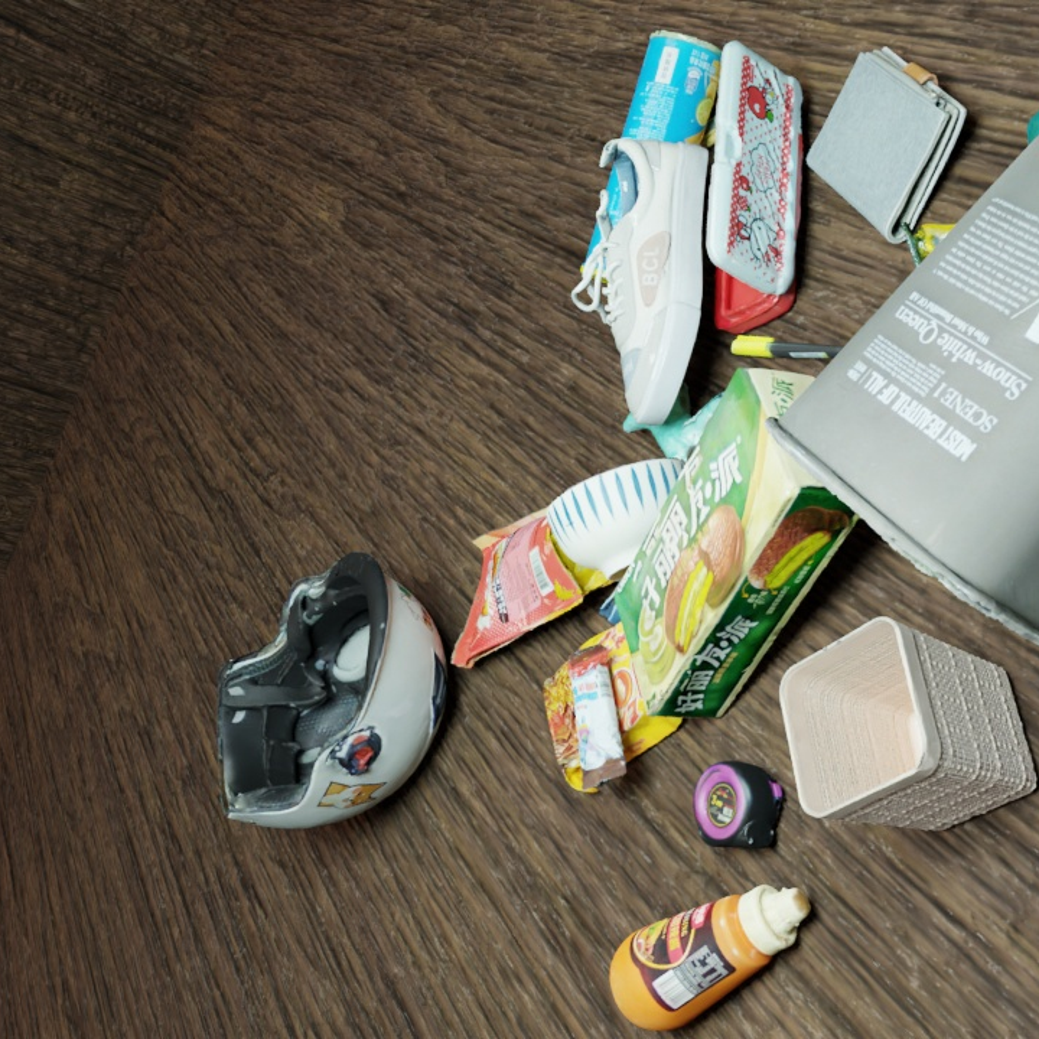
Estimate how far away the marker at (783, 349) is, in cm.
98.9
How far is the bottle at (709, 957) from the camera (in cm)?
85.5
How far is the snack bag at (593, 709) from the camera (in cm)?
97.9
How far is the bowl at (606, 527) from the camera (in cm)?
101.1
